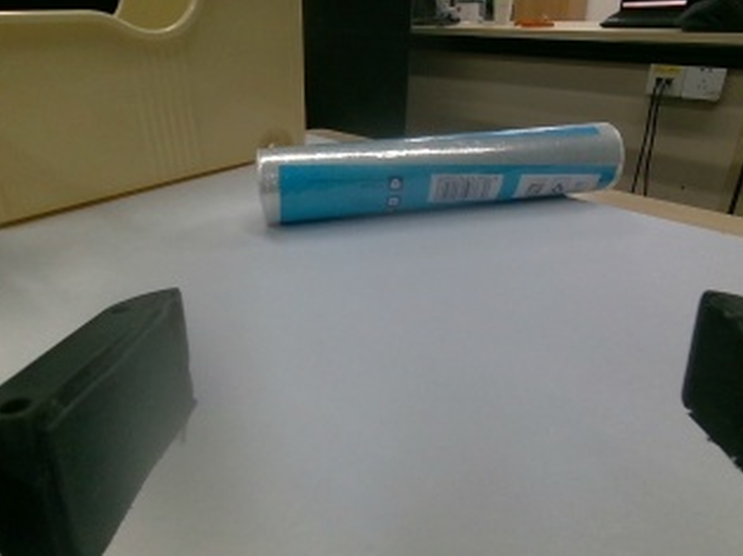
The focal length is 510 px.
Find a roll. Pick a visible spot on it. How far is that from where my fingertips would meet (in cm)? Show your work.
Where the fingertips would meet: pixel (429, 302), depth ~ 11.2 cm
Roll: pixel (329, 182), depth ~ 38.8 cm
Ahead = object depth - fingertip depth = 38.8 - 11.2 = 27.6 cm
Right of the fingertips ~ -5.4 cm
Down from the fingertips ~ -7.5 cm
Total distance = sqrt(ahead**2 + right**2 + down**2) = sqrt(27.6**2 + (-5.4)**2 + (-7.5)**2) = 29.1 cm
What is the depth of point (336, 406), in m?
0.231
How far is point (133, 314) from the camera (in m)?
0.079
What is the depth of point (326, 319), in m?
0.294
